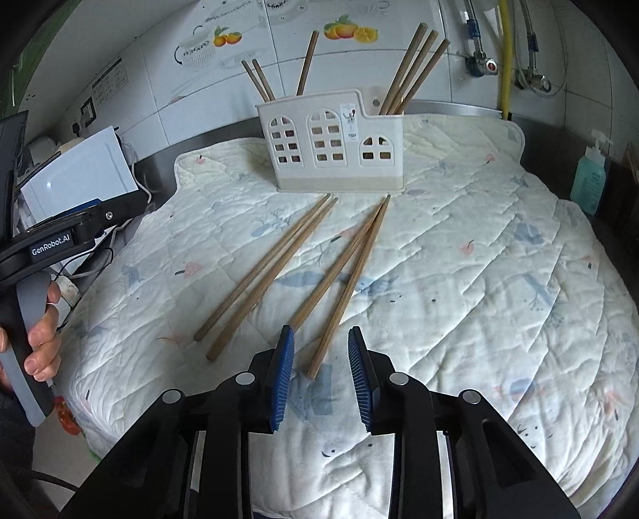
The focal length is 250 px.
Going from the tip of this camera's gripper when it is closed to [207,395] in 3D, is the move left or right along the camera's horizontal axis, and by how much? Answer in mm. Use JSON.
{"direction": "left", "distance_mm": 39}

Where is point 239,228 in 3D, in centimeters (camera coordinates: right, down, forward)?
(-10.1, -5.4, 29.8)

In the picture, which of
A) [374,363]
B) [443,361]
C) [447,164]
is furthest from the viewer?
[447,164]

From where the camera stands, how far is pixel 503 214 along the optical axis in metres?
0.237

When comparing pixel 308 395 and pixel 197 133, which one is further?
pixel 197 133

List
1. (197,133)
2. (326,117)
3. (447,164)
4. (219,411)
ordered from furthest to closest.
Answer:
1. (197,133)
2. (447,164)
3. (326,117)
4. (219,411)

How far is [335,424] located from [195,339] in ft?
0.430

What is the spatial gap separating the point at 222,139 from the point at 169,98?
0.662 ft

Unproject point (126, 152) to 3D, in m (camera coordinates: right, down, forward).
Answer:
(-0.555, -0.345, 0.484)

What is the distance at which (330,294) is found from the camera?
0.197 meters

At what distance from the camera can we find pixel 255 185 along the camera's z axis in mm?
403

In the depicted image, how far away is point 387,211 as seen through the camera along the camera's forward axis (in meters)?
0.274

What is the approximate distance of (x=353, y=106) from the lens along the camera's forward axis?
0.241 metres

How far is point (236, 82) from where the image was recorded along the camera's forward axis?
37.7cm

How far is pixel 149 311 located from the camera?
0.215 metres

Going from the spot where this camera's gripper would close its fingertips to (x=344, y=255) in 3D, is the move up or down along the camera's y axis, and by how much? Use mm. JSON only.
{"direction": "up", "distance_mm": 51}

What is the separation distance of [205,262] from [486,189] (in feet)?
1.290

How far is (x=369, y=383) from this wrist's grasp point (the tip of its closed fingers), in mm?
54

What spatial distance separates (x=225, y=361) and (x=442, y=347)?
0.155m

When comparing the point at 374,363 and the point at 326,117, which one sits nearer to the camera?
the point at 374,363

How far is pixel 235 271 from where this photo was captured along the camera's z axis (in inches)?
9.36

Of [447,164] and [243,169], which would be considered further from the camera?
[243,169]

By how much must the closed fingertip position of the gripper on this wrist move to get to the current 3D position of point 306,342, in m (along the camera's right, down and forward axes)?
(-0.009, 0.014, 0.039)

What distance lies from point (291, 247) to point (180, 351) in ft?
0.476

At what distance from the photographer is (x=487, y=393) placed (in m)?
0.112

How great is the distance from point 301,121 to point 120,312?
12.90 inches

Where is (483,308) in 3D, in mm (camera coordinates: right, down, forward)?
(126, 28, 157)
